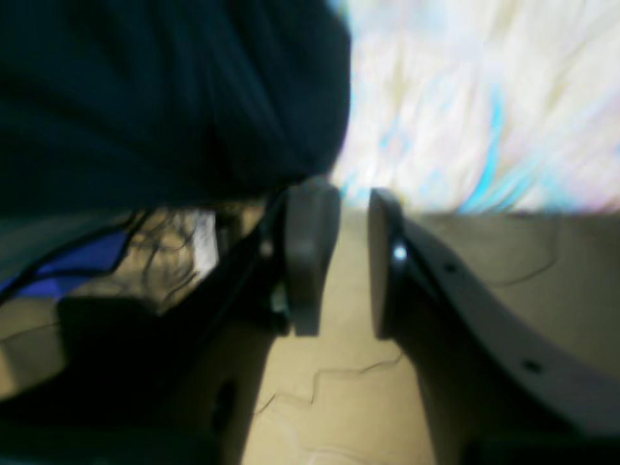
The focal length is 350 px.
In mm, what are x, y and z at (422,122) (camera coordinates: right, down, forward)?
(46, -45, 143)

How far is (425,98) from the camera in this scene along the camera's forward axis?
13.9cm

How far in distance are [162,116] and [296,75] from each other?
0.185 ft

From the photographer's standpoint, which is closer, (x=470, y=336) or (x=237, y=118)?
(x=470, y=336)

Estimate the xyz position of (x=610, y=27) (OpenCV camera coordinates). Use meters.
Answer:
(0.115, -0.078, 0.125)

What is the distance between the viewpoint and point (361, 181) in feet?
0.502

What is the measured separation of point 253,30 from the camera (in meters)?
0.138

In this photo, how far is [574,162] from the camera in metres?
0.143

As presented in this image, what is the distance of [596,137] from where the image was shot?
139 millimetres

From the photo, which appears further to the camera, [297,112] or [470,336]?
[297,112]

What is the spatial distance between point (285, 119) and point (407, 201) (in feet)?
0.206

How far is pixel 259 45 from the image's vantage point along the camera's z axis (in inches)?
5.48

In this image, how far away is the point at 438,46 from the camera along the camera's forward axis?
13.2 cm

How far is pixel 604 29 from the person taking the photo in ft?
0.410

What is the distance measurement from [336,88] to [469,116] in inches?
2.19

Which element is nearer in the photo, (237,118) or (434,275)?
(434,275)

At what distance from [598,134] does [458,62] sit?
0.223ft
